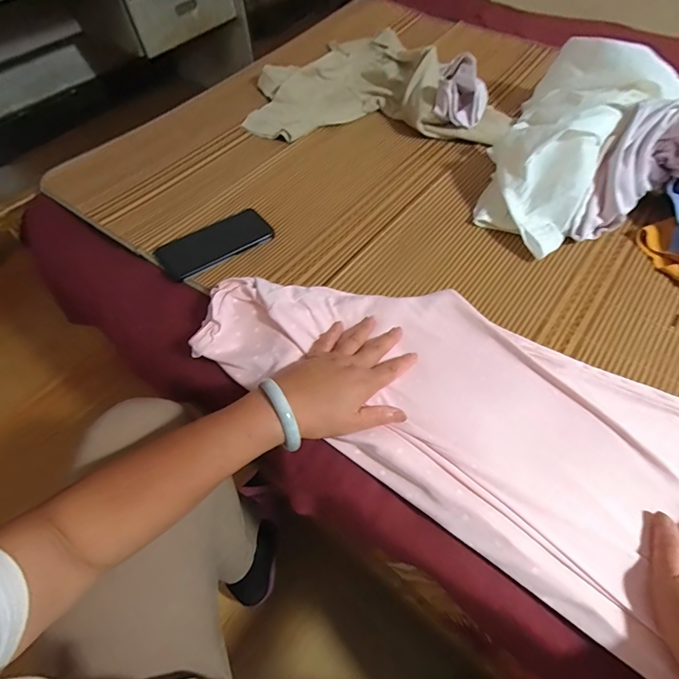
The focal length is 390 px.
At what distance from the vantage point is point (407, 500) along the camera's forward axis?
37.2cm

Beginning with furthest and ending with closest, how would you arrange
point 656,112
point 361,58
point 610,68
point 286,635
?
point 361,58
point 286,635
point 610,68
point 656,112

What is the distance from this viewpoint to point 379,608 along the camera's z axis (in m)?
0.667

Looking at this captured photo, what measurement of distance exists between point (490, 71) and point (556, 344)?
0.718 metres

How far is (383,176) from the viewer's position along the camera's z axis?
0.643 meters

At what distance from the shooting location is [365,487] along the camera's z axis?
391 mm

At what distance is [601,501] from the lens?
0.355 meters

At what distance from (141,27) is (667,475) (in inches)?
56.54

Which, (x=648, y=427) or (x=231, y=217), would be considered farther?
(x=231, y=217)

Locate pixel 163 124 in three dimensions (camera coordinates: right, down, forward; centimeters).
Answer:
(-35.6, -43.5, 78.1)

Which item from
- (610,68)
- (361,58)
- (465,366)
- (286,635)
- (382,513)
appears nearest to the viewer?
(382,513)

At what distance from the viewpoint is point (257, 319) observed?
18.67 inches

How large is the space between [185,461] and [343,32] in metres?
1.056

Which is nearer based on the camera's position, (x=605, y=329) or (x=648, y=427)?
(x=648, y=427)

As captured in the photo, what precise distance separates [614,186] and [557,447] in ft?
1.200

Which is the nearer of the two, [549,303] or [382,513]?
[382,513]

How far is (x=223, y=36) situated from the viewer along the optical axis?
125.1 centimetres

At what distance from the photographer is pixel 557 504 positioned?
0.350m

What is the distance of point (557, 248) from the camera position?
537mm

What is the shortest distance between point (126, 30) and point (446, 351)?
1206 mm

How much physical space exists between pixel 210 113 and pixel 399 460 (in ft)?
2.571

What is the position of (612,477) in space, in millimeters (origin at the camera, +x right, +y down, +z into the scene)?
(260, 131, 367)

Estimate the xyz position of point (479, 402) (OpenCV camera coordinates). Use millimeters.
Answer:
(149, 67, 411)
